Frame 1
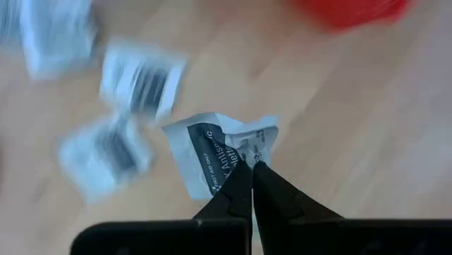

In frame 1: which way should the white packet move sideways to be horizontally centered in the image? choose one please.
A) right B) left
A
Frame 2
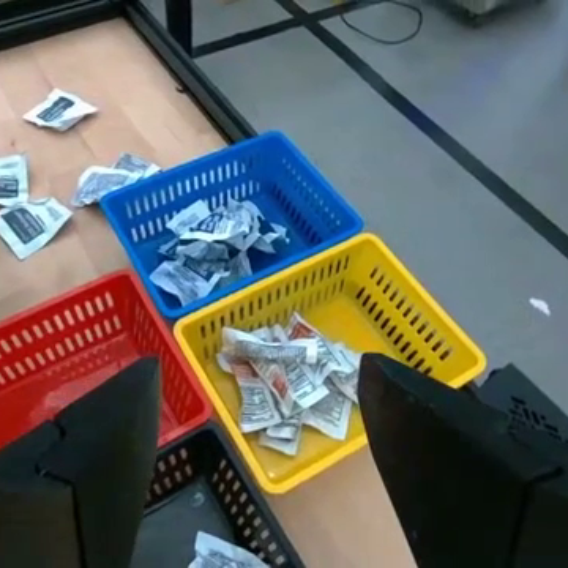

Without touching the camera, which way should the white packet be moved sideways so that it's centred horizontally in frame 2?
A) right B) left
A
